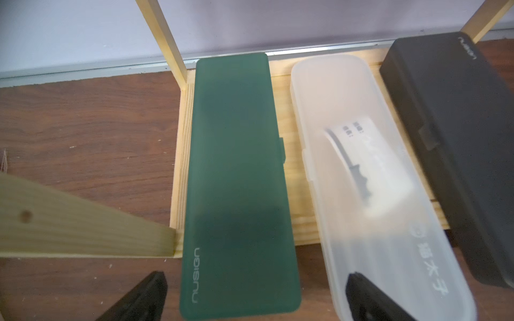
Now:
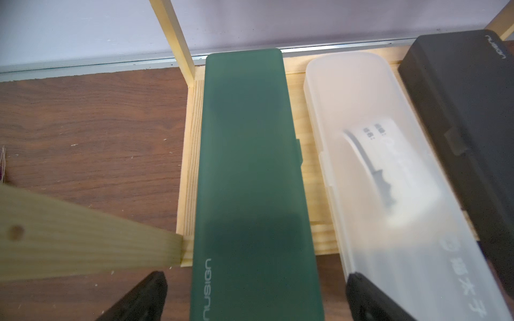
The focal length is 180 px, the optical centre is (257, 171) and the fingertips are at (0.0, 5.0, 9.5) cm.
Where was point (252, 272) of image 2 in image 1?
[237, 259]
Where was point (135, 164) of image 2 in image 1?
[131, 164]
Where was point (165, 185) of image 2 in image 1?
[160, 184]
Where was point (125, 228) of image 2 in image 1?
[121, 219]
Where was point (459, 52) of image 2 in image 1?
[432, 53]
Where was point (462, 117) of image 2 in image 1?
[433, 115]
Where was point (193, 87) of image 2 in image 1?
[185, 90]
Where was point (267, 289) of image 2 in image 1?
[250, 274]
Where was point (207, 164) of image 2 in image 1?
[197, 162]
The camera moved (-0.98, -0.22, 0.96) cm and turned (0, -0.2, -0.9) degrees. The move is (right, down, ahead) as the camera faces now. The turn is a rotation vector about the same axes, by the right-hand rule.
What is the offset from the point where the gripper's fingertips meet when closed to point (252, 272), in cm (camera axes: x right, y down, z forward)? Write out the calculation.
In image 1: (237, 259)
Lens distortion: small
Without the rotation = (237, 259) rotated by (0, 0.2, 0.9) degrees = (236, 259)
Parallax in x = 236 - 252 = -16 px
Pixels from centre = 236 - 257 = -21 px
Depth = (focal length * move right - pixels from centre * move ahead) / parallax = (180 * (-0.98) - (-21) * 0.96) / (-16) = (-176.4 - (-20.16)) / (-16) = -156.24 / (-16) = 9.8 cm
Right of the camera: about -0.3 cm
Down from the camera: about 5.1 cm
Offset = (right, down, depth) - fingertips = (-0.3, 5.1, 9.8) - (0.0, 5.0, 9.5) = (-0.3, 0.1, 0.3) cm
If I closed now, would that point be between the fingertips? yes
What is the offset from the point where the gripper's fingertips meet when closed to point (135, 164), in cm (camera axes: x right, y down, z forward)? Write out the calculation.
In image 1: (131, 164)
Lens distortion: small
Without the rotation = (131, 164) rotated by (0, 0.2, 0.9) degrees = (132, 162)
Parallax in x = 132 - 135 = -3 px, too small to triangulate
Estimated depth: about 18.3 cm
Right of the camera = (x - centre x) * depth / focal length = (135 - 257) * 18.3 / 180 = -12.4 cm
Down from the camera = (y - centre y) * depth / focal length = (164 - 171) * 18.3 / 180 = -0.7 cm
Offset = (right, down, depth) - fingertips = (-12.4, -0.7, 18.3) - (0.0, 5.0, 9.5) = (-12.4, -5.7, 8.8) cm
If I closed now, would that point be between the fingertips? no
